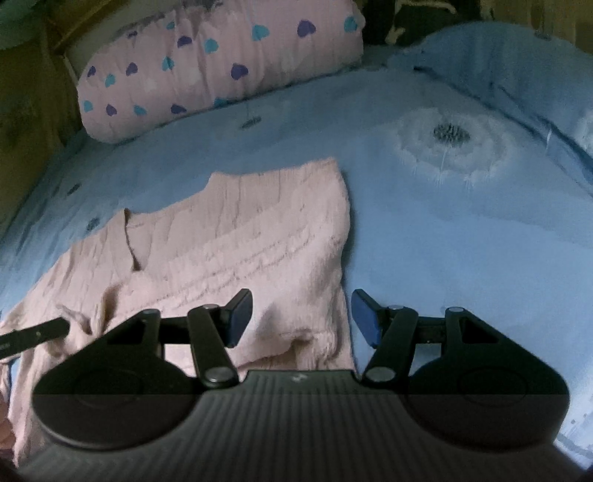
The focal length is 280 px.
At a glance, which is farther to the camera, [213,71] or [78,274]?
[213,71]

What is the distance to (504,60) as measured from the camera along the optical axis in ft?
1.062

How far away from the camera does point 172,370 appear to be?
0.053m

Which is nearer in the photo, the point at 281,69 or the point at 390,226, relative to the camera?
the point at 390,226

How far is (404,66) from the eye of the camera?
0.548m

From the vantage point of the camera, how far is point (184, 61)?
53.6 cm

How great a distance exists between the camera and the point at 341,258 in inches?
8.53

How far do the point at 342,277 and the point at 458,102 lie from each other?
368 millimetres

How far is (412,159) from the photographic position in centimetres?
28.4

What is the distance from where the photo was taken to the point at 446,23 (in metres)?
0.638

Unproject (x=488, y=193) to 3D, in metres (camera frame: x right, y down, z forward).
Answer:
(0.178, -0.034, 0.217)

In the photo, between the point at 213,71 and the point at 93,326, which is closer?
the point at 93,326

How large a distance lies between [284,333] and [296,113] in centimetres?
41.6

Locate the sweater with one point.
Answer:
(241,237)

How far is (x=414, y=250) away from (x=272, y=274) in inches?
4.36

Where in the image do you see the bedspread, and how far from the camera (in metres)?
(463, 230), 0.199 metres

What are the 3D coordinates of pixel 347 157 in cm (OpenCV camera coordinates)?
(5.4, -8.6, 31.8)

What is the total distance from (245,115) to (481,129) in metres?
0.466

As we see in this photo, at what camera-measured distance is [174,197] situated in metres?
0.365
